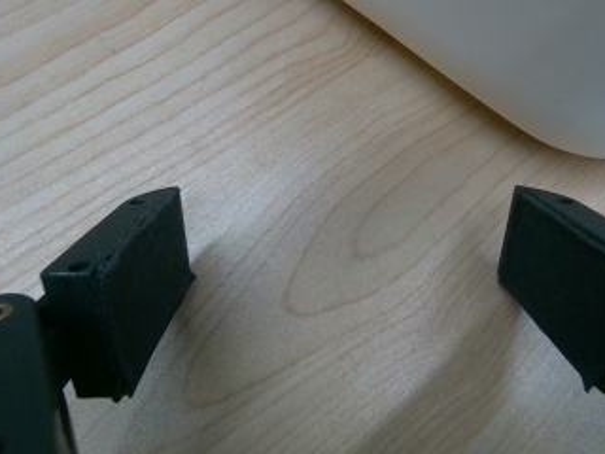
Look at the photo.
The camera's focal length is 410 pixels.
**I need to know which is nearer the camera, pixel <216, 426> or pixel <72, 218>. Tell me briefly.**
Pixel <216, 426>, by the look of it.

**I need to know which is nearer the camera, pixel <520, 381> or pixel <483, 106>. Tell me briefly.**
Pixel <520, 381>, by the look of it.

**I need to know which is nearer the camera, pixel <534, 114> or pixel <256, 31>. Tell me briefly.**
Pixel <534, 114>, by the look of it.

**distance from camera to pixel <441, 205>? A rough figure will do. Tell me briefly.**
It's 12 cm away.

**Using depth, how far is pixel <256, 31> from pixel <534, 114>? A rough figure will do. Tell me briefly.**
About 9 cm, straight-line.

